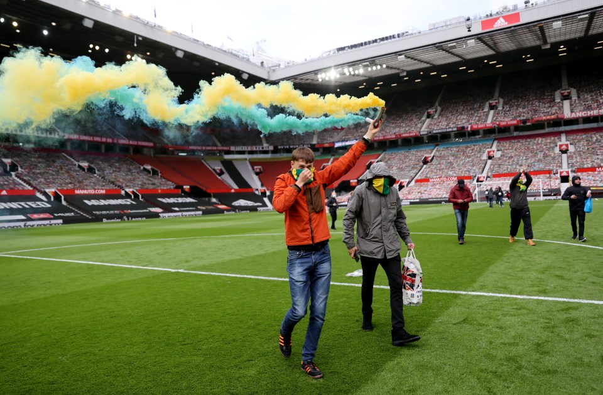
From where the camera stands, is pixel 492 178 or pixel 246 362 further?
pixel 492 178

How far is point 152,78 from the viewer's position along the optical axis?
18.4m

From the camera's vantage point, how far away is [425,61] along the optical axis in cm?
4509

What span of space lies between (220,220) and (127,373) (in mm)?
27511

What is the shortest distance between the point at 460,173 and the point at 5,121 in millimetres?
44993

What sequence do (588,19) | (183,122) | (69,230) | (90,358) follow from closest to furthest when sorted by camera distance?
(90,358), (183,122), (69,230), (588,19)

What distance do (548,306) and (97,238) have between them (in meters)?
19.4

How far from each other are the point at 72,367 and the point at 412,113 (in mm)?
59852

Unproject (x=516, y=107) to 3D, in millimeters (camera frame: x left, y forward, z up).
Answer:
(-28284, 51125, 11843)

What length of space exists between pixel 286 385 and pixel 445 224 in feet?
53.9

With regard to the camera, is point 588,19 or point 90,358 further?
point 588,19

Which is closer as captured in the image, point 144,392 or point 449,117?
point 144,392

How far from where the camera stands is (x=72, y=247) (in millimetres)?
15734

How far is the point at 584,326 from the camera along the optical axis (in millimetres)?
4625

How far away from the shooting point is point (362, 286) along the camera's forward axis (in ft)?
16.8

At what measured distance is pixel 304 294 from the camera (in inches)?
157

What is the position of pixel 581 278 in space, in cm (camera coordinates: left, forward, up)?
(-499, 689, -144)

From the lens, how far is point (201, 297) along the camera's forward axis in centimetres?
701

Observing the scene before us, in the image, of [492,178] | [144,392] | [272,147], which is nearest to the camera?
[144,392]

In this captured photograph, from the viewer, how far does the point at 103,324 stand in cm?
565

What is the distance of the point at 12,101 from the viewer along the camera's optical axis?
16.3m

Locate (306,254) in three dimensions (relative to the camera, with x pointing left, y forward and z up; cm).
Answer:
(-5, 397, -59)

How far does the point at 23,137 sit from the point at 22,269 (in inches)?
1495
